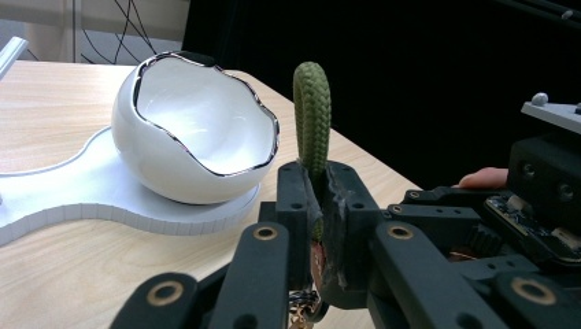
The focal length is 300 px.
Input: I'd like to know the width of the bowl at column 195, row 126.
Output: 12.3 centimeters.
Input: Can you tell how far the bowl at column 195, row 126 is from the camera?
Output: 29.4 centimeters.
